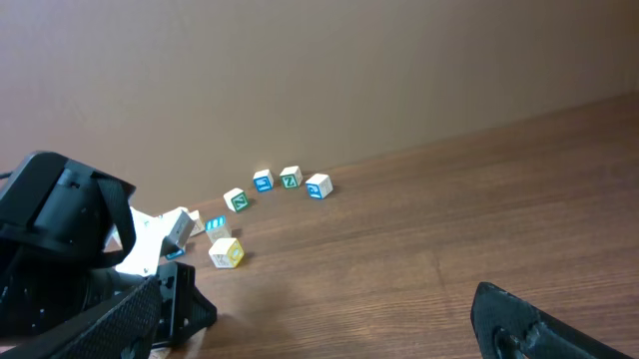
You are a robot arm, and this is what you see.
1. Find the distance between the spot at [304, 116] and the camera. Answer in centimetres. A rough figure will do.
Depth: 60 cm.
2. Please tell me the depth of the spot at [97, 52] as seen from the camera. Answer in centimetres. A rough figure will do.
That's 56 cm.
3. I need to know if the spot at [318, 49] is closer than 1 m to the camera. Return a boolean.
True
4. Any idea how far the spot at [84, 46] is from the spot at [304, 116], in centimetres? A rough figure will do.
40 cm or so.
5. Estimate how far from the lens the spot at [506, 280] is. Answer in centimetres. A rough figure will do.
30 cm from the camera.
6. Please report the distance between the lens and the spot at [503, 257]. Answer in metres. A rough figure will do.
0.32 m or so.
